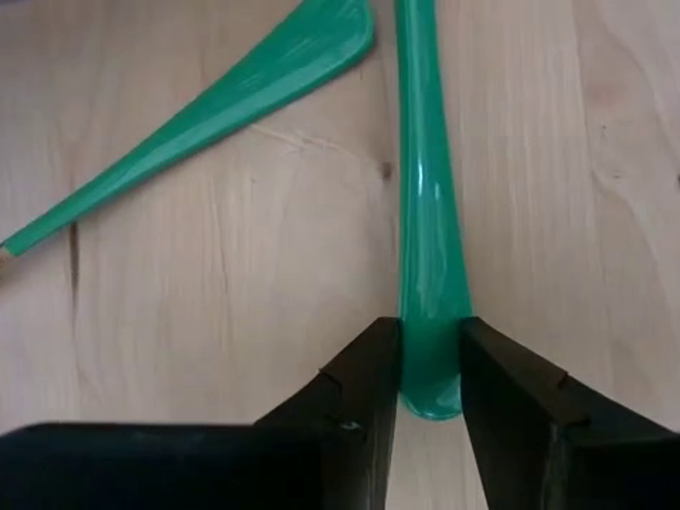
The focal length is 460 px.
Q: Estimate the camera's range to the spot at pixel [182, 408]. In cm, please. No need to be exact. Digits only.
A: 12
Q: Please tell me the depth of the spot at pixel [513, 275] as seen from the camera. In cm, please. No need to be exact. Digits only.
A: 10
Q: In the actual world, the spot at pixel [468, 309] is how far from the spot at pixel [182, 408] (cm)? No need to be exact. Digits only.
A: 7
Q: Looking at this photo, is the spot at pixel [361, 386] or the spot at pixel [17, 47] farther from where the picture was taken?
A: spot at pixel [17, 47]
Q: need distance the spot at pixel [361, 386] to the spot at pixel [513, 275]
In cm, please. No need to be exact. Digits only.
A: 5
Q: Give an estimate of the distance between the spot at pixel [132, 174] and the spot at pixel [224, 319]. In cm, please. No need to be exact. Digits only.
A: 4
Q: What's the range from the camera to the spot at pixel [468, 309] (cm)? No need to be exact. Digits only.
A: 10
